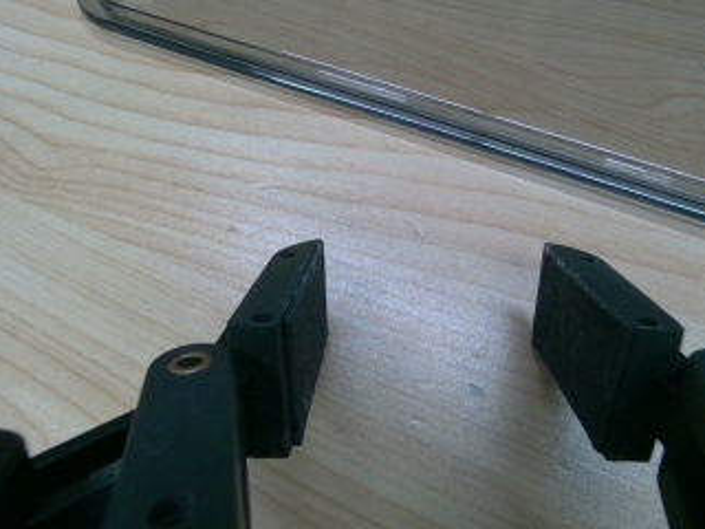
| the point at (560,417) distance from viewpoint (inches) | 3.8 |
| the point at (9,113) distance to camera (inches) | 6.0 |
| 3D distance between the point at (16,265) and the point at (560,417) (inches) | 5.2 |
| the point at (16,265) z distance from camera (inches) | 4.9 |
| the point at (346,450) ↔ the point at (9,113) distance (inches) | 5.6 |
